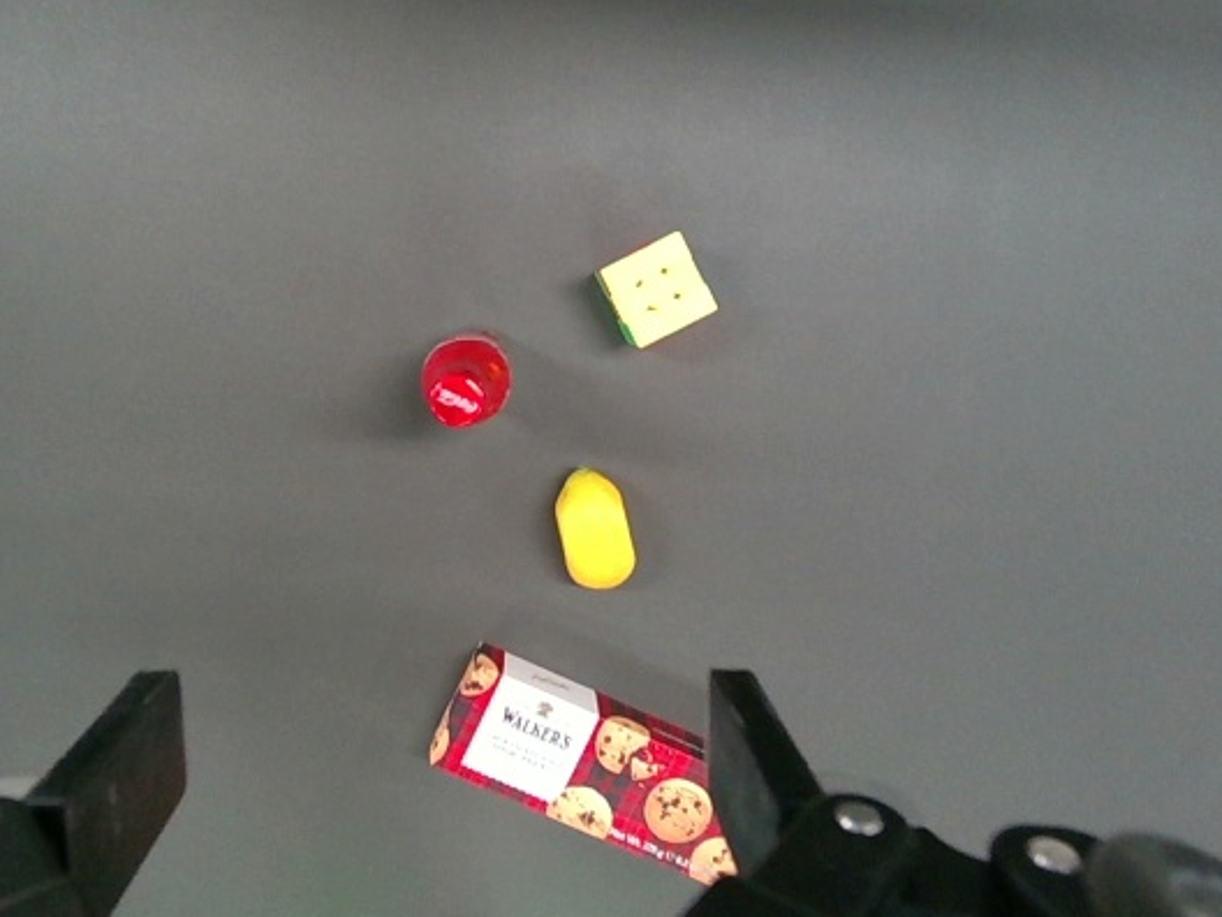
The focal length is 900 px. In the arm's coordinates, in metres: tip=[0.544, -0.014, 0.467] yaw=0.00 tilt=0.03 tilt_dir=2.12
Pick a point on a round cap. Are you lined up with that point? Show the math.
Round cap: pixel (464, 385)
Where the gripper would land: (486, 417)
Gap right in the image ≈ -0.011 m
Gap up in the image ≈ 0.018 m
Image right, in the arm's axes = (cos(yaw), sin(yaw)) = (cos(0.00), sin(0.00)) = (1.000, 0.000)
Image up, in the arm's axes = (-sin(yaw), cos(yaw)) = (0.000, 1.000)
Move = gap right × image right + gap up × image up = -0.011 × (1.000, 0.000) + 0.018 × (0.000, 1.000) = (-0.011, 0.018) m
Target = tip + move = (0.544, -0.014) + (-0.011, 0.018) = (0.533, 0.004) m
Length of the move = √((-0.011)² + 0.018²) = 0.021 m
Lined up (within 0.02 m)? 0.021 ≥ 0.02, so no
